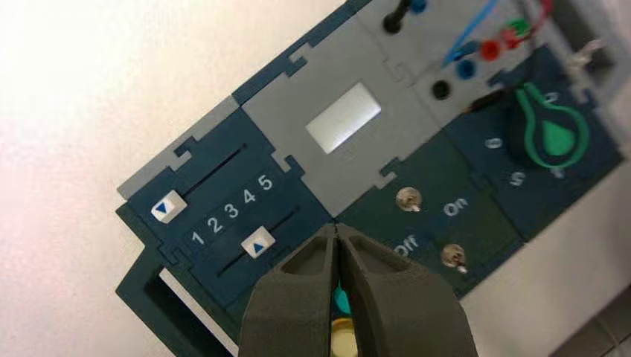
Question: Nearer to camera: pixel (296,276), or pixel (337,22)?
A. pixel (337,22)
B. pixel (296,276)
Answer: B

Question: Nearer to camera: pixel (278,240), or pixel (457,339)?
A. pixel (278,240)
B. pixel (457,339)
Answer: B

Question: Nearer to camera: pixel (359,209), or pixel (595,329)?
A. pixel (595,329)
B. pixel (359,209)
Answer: B

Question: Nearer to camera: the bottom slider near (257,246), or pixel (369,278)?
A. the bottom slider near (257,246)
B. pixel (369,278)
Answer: B

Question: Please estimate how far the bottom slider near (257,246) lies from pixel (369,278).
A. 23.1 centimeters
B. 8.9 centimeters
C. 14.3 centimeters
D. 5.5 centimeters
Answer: C

